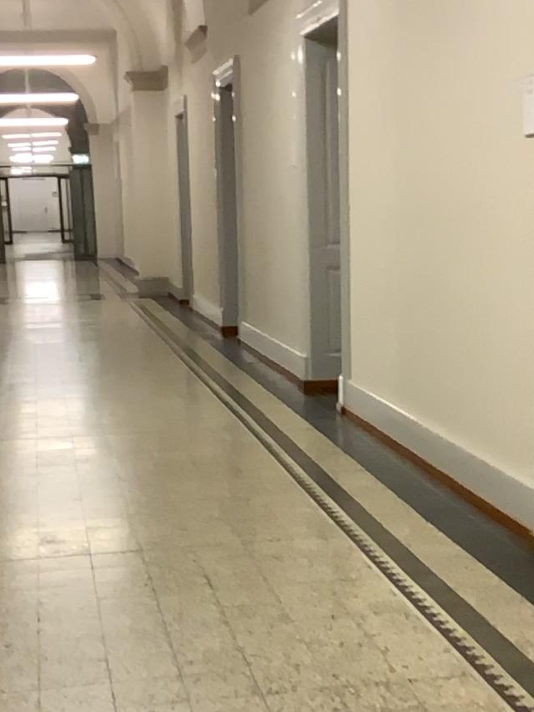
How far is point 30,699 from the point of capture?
3.50 m

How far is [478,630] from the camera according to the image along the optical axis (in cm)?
400

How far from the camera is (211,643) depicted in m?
3.93

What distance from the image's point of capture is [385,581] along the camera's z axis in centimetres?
453
